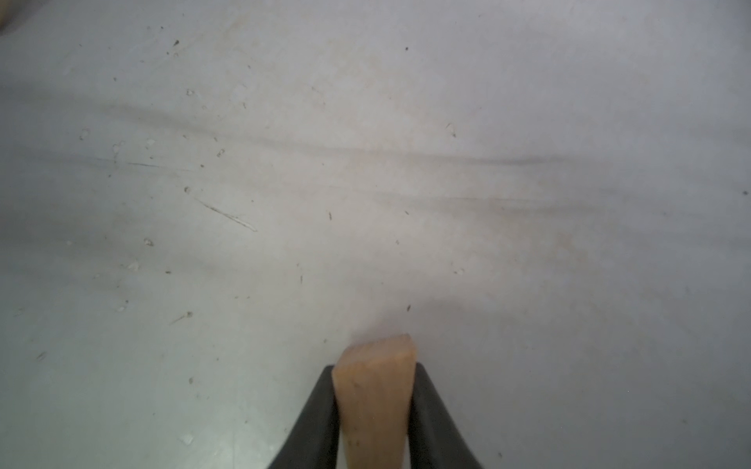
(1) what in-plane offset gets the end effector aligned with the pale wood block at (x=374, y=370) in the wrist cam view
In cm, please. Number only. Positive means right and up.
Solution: [0.0, 1.5]
